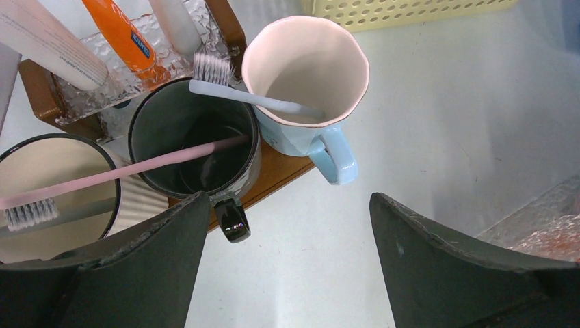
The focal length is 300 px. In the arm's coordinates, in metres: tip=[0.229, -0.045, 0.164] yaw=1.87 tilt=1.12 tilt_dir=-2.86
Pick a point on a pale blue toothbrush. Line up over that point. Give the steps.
Pale blue toothbrush: pixel (254, 100)
Spot straight below the gripper: (287, 221)
Error right in the image: about -0.020 m
Error up in the image: about 0.061 m
Image right, in the arm's axes = (cos(yaw), sin(yaw)) = (cos(1.87), sin(1.87)) = (-0.295, 0.956)
Image up, in the arm's axes = (-sin(yaw), cos(yaw)) = (-0.956, -0.295)
Move = error right * image right + error up * image up = -0.020 * (-0.295, 0.956) + 0.061 * (-0.956, -0.295) = (-0.052, -0.037) m
Goal = tip + move = (0.229, -0.045) + (-0.052, -0.037) = (0.177, -0.082) m
Length of the move = sqrt((-0.052)^2 + (-0.037)^2) = 0.064 m
Already lined up (within 0.02 m)? 0.064 >= 0.02, so no
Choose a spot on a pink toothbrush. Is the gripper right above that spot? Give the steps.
Pink toothbrush: pixel (137, 168)
Spot straight below the gripper: (287, 221)
Error right in the image: about -0.099 m
Error up in the image: about 0.027 m
Image right, in the arm's axes = (cos(yaw), sin(yaw)) = (cos(1.87), sin(1.87)) = (-0.295, 0.956)
Image up, in the arm's axes = (-sin(yaw), cos(yaw)) = (-0.956, -0.295)
Move = error right * image right + error up * image up = -0.099 * (-0.295, 0.956) + 0.027 * (-0.956, -0.295) = (0.003, -0.103) m
Goal = tip + move = (0.229, -0.045) + (0.003, -0.103) = (0.232, -0.148) m
Length of the move = sqrt(0.003^2 + (-0.103)^2) = 0.103 m
Lined up (within 0.02 m)? 0.103 >= 0.02, so no
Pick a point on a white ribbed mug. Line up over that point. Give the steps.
White ribbed mug: pixel (133, 201)
Spot straight below the gripper: (287, 221)
Error right in the image: about -0.107 m
Error up in the image: about 0.008 m
Image right, in the arm's axes = (cos(yaw), sin(yaw)) = (cos(1.87), sin(1.87)) = (-0.295, 0.956)
Image up, in the arm's axes = (-sin(yaw), cos(yaw)) = (-0.956, -0.295)
Move = error right * image right + error up * image up = -0.107 * (-0.295, 0.956) + 0.008 * (-0.956, -0.295) = (0.024, -0.105) m
Goal = tip + move = (0.229, -0.045) + (0.024, -0.105) = (0.253, -0.150) m
Length of the move = sqrt(0.024^2 + (-0.105)^2) = 0.108 m
Already lined up (within 0.02 m)? 0.108 >= 0.02, so no
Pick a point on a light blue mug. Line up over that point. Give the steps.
Light blue mug: pixel (305, 68)
Spot straight below the gripper: (287, 221)
Error right in the image: about 0.014 m
Error up in the image: about 0.118 m
Image right, in the arm's axes = (cos(yaw), sin(yaw)) = (cos(1.87), sin(1.87)) = (-0.295, 0.956)
Image up, in the arm's axes = (-sin(yaw), cos(yaw)) = (-0.956, -0.295)
Move = error right * image right + error up * image up = 0.014 * (-0.295, 0.956) + 0.118 * (-0.956, -0.295) = (-0.117, -0.021) m
Goal = tip + move = (0.229, -0.045) + (-0.117, -0.021) = (0.112, -0.066) m
Length of the move = sqrt((-0.117)^2 + (-0.021)^2) = 0.119 m
Already lined up (within 0.02 m)? 0.119 >= 0.02, so no
